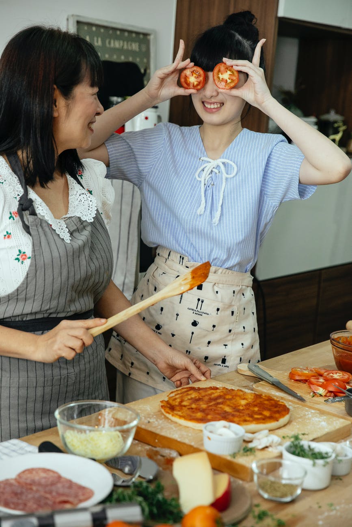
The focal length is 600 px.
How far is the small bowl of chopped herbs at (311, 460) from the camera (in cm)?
101.3
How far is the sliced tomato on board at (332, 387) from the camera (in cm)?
142.6
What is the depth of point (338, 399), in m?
1.370
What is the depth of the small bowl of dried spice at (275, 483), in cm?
95.9
